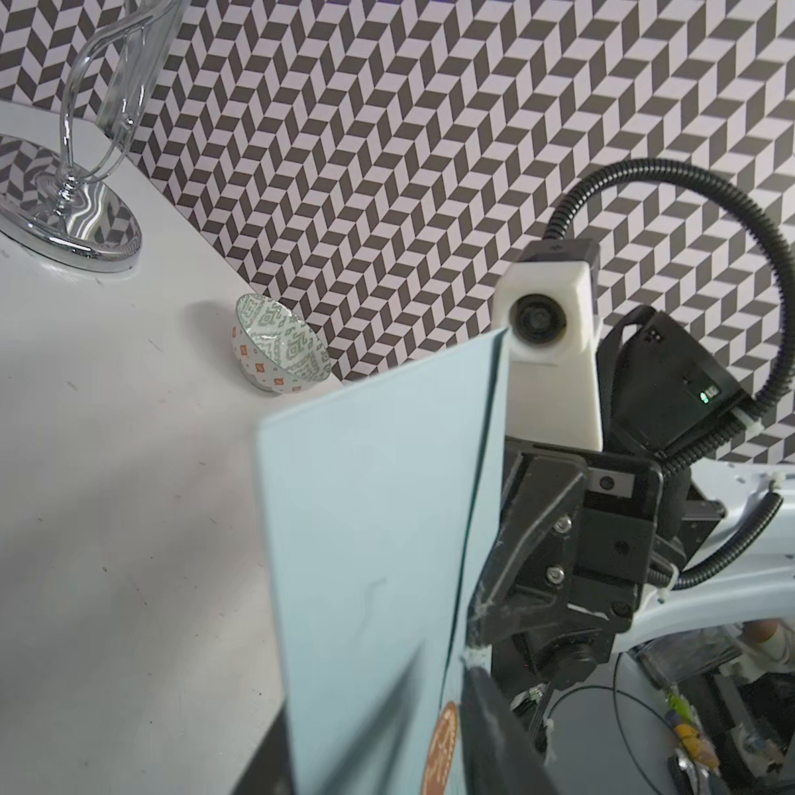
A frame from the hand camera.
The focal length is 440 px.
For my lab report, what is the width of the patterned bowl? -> 11.4cm.
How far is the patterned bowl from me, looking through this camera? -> 50.0cm.
